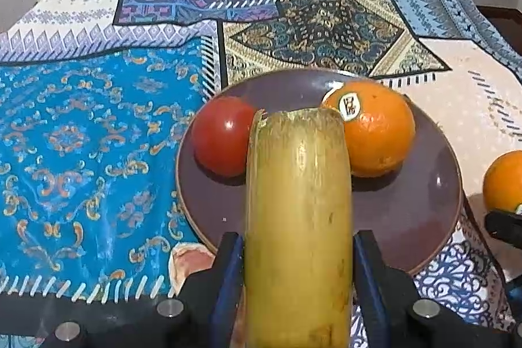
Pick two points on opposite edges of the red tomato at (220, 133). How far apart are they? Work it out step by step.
Physical size ≈ 5.2 cm
Edges: (212, 174), (228, 95)
Size in the image = √((228 - 212)² + (174 - 95)²) = 81 px
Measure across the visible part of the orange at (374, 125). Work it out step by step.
Physical size ≈ 6.3 cm
Edges: (354, 82), (395, 170)
Size in the image = √((395 - 354)² + (170 - 82)²) = 97 px
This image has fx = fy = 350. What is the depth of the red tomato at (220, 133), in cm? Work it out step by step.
Distance from the camera = focal length · physical size / size in the image = 350 · 5.2 / 81 = 22.5 cm
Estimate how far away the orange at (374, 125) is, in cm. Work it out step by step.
Distance from the camera = focal length · physical size / size in the image = 350 · 6.3 / 97 = 22.7 cm
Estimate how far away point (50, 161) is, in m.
0.211
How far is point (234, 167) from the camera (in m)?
0.218
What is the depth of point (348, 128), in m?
0.209
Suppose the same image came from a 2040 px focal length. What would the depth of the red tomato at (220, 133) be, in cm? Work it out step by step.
Distance from the camera = focal length · physical size / size in the image = 2040 · 5.2 / 81 = 131.0 cm
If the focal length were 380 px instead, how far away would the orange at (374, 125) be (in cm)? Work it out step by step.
Distance from the camera = focal length · physical size / size in the image = 380 · 6.3 / 97 = 24.7 cm
